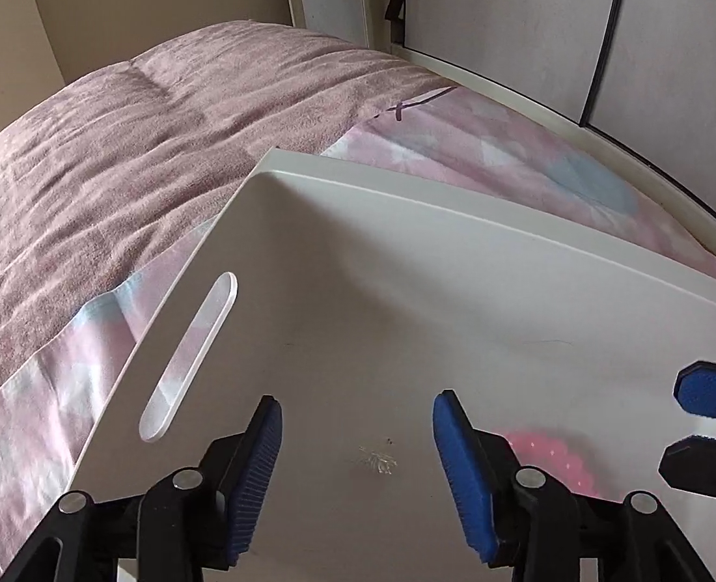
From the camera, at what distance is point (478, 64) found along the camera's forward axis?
1399 mm

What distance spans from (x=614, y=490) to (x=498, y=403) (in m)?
0.089

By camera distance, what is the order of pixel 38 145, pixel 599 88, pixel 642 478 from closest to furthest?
pixel 642 478 < pixel 38 145 < pixel 599 88

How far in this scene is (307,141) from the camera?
12.60 inches

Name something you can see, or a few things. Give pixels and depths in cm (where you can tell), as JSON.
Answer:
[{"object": "pink bead bracelet", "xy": [551, 457]}, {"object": "silver brooch", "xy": [379, 458], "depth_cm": 18.9}, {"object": "white tray", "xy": [480, 297], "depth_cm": 18.1}]

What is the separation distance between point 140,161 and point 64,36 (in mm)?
985

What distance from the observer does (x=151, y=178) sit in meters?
0.319

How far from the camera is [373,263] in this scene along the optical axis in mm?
191

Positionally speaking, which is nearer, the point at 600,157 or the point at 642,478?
the point at 642,478

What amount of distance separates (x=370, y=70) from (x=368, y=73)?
0.010 metres

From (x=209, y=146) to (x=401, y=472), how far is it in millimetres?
318

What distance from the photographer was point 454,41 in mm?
1409

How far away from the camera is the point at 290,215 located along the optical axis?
17.7cm

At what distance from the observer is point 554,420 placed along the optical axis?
0.194 m

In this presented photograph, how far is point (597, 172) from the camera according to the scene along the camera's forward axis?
271 millimetres

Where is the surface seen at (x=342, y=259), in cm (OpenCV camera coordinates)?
(-0.8, -1.6, 19.7)

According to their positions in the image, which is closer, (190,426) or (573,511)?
(573,511)

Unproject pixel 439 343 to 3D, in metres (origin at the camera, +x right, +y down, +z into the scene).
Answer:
(0.046, 0.029, 0.219)
